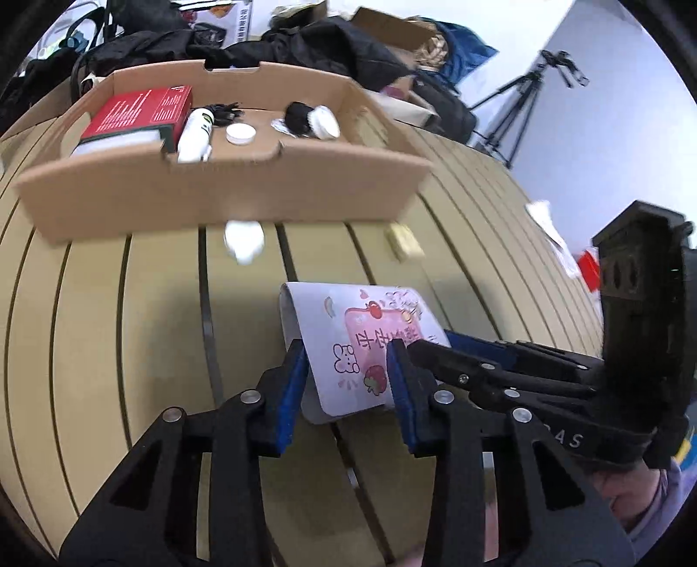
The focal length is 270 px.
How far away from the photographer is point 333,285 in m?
0.155

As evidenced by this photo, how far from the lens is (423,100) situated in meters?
0.546

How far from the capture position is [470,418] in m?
0.063

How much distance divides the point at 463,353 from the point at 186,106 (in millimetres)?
317

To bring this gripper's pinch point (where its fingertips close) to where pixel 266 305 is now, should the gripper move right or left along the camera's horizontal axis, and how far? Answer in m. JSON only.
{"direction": "left", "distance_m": 0.049}

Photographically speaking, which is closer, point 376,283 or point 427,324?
point 427,324

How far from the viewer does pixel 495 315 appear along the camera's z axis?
0.783 ft

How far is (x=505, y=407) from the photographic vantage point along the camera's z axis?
7.9cm

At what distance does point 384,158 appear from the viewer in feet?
0.561

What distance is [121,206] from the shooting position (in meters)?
0.122

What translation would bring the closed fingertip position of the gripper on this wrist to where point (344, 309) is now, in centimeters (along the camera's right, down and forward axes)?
(0.0, -1.7, 1.6)

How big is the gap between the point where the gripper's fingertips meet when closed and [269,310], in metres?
0.057

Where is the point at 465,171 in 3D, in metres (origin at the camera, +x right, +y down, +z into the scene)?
(0.217, -0.193, 0.424)

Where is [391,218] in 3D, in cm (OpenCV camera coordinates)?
(4.1, -5.4, 23.5)

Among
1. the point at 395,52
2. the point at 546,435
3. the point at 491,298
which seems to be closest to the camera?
the point at 546,435

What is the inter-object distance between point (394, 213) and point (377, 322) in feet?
0.382

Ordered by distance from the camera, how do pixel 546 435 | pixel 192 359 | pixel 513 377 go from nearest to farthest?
pixel 546 435, pixel 513 377, pixel 192 359

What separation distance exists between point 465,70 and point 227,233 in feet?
3.264

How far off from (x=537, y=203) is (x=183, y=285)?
65.6cm

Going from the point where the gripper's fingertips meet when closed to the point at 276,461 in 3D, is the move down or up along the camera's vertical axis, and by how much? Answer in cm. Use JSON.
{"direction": "down", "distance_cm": 6.2}

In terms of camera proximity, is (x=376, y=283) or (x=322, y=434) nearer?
(x=322, y=434)

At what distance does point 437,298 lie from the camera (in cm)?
22.0

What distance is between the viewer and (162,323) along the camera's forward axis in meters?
0.128

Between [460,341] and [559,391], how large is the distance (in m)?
0.083

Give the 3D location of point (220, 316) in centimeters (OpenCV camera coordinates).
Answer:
(-7.5, 2.3, 14.6)

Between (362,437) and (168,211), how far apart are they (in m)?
0.186

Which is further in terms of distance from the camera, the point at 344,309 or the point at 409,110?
the point at 409,110
